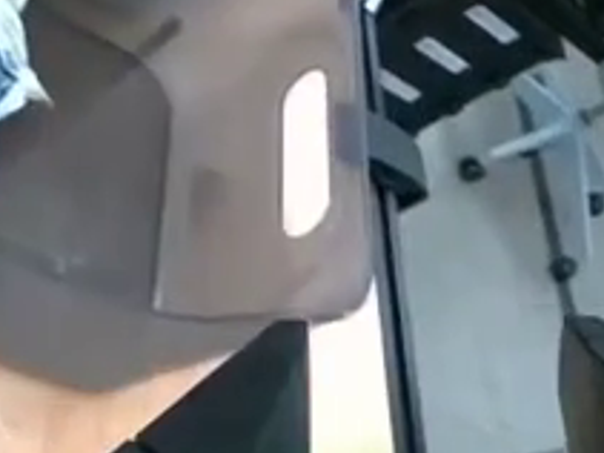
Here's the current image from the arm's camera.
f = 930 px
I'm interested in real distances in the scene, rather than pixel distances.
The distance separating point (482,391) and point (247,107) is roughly 1.73 meters.
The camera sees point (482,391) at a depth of 1.94 meters.
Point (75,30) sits 0.31 meters from the camera.
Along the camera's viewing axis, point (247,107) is 0.30 meters out.
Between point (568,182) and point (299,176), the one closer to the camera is point (299,176).
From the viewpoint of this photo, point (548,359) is 2.19 meters away.
